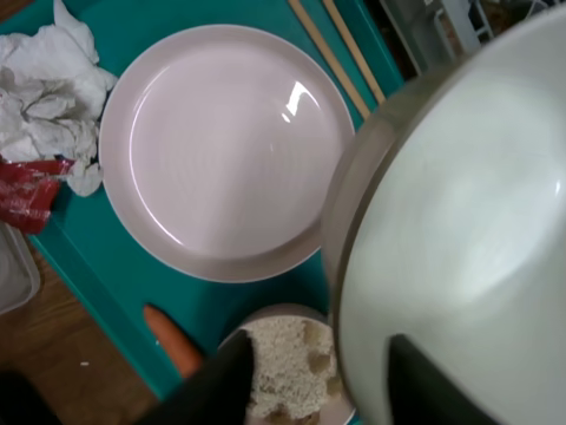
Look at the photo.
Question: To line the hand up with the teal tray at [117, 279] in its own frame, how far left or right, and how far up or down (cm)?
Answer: left: 16.8 cm; down: 11.5 cm

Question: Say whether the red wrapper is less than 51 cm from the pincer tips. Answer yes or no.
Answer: yes

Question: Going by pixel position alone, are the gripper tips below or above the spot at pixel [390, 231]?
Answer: below

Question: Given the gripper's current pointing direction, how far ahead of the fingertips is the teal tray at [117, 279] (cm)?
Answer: 18.7 cm

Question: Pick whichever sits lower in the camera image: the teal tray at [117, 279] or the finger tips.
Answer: the finger tips

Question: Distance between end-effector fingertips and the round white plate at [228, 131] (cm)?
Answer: 22.9 cm

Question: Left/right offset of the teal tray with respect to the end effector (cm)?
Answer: left: 16.8 cm

